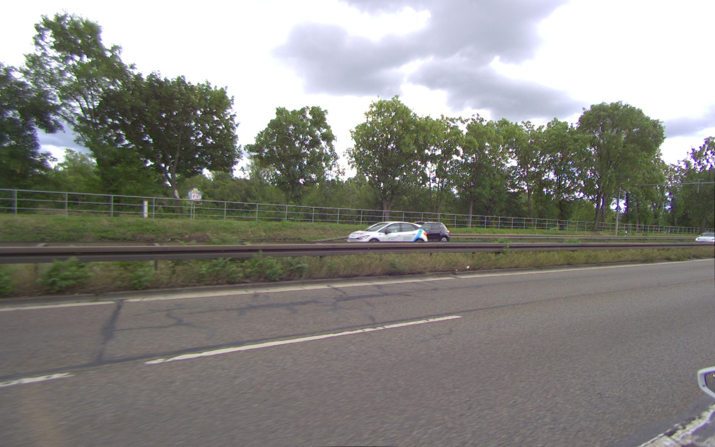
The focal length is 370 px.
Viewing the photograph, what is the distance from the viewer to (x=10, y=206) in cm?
1829

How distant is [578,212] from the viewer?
62.5m

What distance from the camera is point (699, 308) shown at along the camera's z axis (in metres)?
7.03

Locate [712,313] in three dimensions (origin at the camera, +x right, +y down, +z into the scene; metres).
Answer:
(6.44, 1.52, 6.70)

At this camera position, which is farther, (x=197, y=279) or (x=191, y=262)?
(x=191, y=262)

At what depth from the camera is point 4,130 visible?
826 inches

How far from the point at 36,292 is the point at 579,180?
2426 inches

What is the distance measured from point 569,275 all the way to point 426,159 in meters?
31.6

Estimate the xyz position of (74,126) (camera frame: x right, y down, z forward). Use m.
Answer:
(-19.27, -6.47, 24.75)

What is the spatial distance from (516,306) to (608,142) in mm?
41443

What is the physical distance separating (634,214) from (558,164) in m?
27.7

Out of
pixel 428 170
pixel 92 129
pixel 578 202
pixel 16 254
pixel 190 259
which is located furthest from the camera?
pixel 578 202

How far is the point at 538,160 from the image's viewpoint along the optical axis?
51469 millimetres

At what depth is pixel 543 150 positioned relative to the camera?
43.5 meters

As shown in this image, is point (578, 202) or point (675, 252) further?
point (578, 202)

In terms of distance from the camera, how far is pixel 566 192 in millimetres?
51045

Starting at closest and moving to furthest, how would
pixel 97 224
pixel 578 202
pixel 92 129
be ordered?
1. pixel 97 224
2. pixel 92 129
3. pixel 578 202

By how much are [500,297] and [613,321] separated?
209 centimetres

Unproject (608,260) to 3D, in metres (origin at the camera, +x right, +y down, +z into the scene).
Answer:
(10.84, 1.46, 16.01)

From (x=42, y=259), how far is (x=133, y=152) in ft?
65.9

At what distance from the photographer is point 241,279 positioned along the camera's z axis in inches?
325

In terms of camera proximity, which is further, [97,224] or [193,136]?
[193,136]

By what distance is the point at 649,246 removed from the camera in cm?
1854
